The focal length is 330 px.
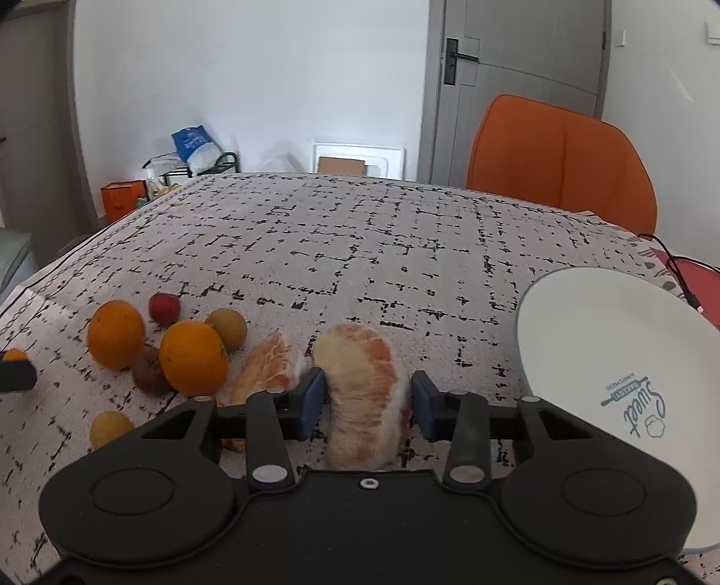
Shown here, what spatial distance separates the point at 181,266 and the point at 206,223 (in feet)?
0.305

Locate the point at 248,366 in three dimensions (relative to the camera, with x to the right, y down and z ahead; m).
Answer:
(-0.061, 0.034, 0.159)

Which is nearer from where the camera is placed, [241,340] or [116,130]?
[241,340]

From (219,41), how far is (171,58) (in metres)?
0.366

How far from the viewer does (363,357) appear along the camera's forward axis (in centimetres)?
14.1

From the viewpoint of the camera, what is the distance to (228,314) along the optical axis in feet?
0.585

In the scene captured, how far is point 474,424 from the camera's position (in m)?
0.077

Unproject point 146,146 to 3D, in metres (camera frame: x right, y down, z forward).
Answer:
(-1.503, -1.014, 1.714)

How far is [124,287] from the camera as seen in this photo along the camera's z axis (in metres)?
0.223

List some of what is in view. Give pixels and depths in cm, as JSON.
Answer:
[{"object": "peeled pomelo wedge", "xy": [361, 390], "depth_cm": 12.8}, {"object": "red fruit", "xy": [164, 307], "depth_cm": 18.9}]

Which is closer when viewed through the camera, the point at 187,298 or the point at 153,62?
the point at 187,298

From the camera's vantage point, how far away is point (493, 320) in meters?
0.214

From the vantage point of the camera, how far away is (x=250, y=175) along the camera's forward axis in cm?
46.7

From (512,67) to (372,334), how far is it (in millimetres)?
1604

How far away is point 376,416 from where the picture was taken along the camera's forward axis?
12.0 centimetres

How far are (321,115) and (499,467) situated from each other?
171.8 cm

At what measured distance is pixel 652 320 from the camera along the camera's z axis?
184mm

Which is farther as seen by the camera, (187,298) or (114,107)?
(114,107)
